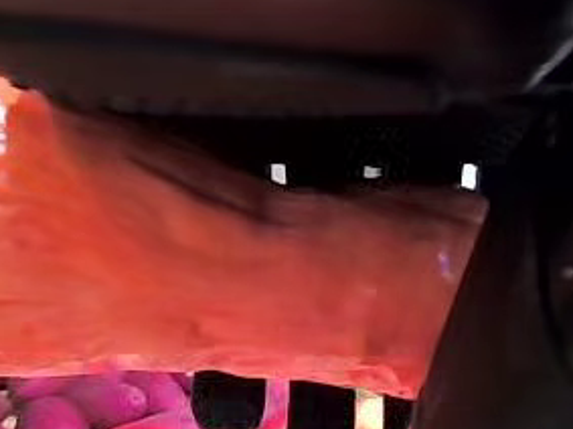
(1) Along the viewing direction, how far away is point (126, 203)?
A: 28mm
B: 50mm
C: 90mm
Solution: C
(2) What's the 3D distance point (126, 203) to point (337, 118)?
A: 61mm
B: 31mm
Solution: B
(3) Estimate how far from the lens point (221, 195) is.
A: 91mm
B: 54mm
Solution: A
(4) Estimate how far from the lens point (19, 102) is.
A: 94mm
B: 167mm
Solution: A
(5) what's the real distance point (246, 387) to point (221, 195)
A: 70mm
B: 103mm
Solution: A
